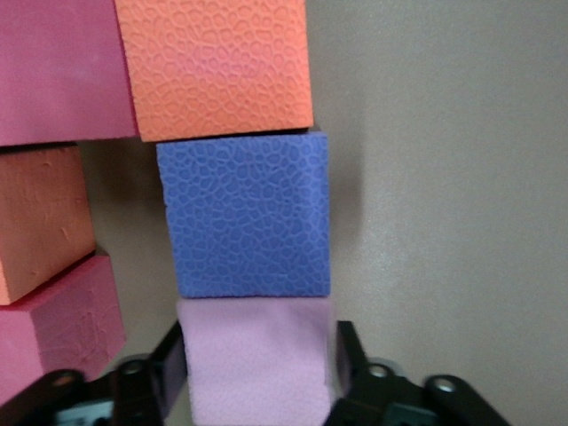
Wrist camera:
fingertips to the pink block at (x=256, y=363): 2.9 cm
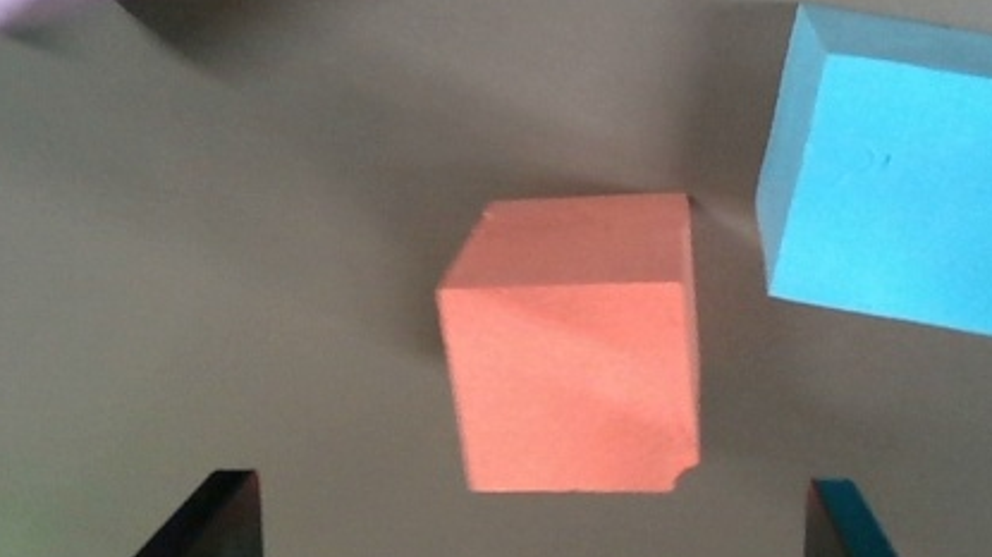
fingertips to the light blue block at (x=928, y=175): 11.0 cm
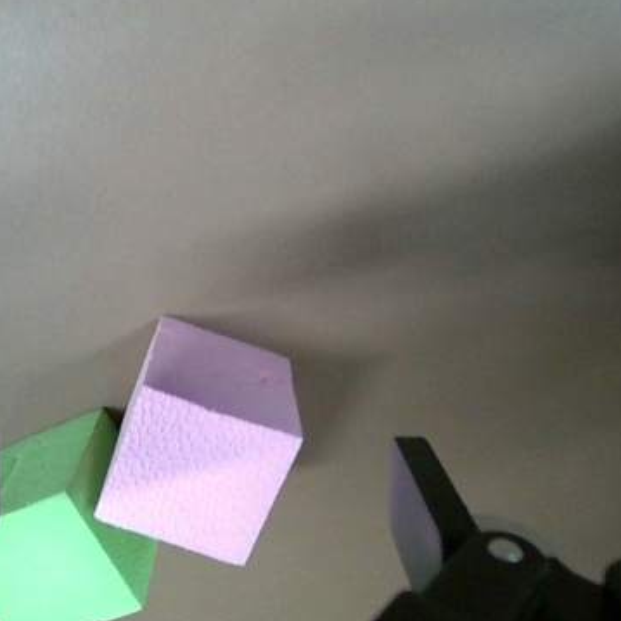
fingertips to the green cube at (x=63, y=533): 11.9 cm
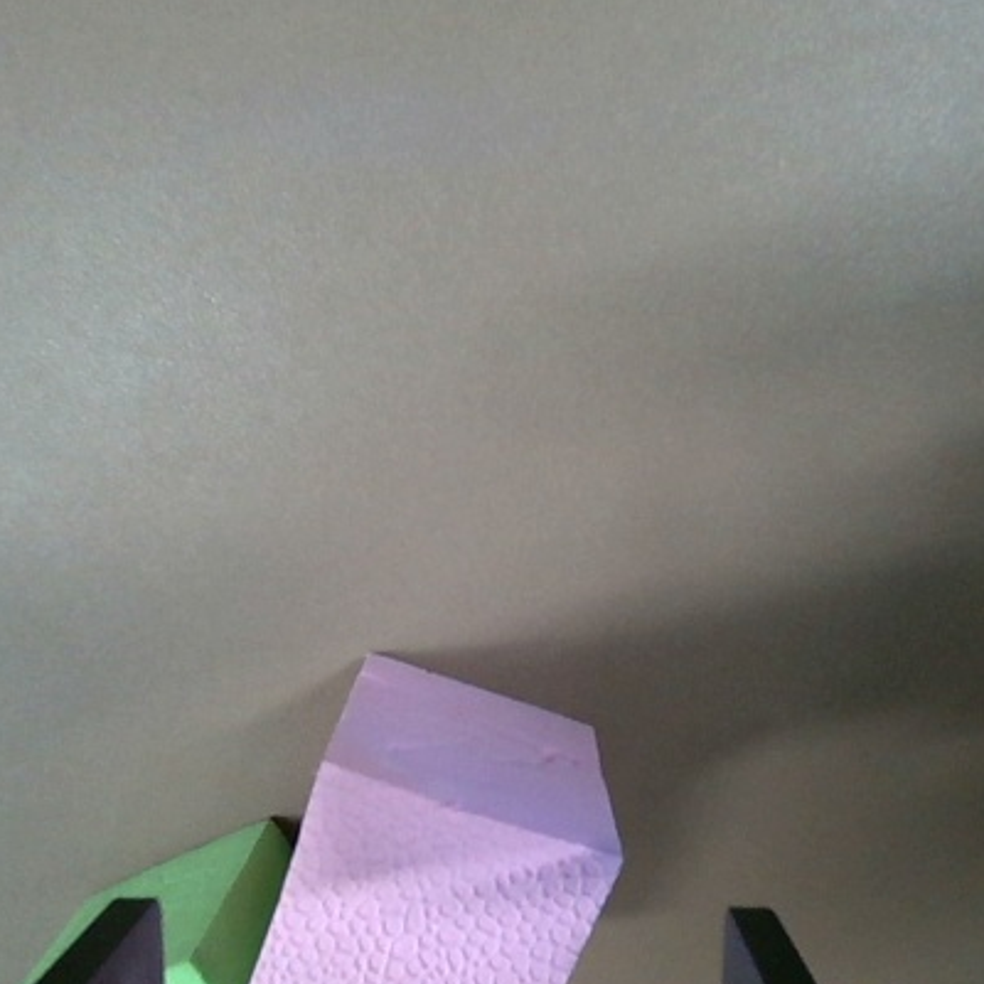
fingertips to the pink cube at (x=434, y=899): 1.8 cm
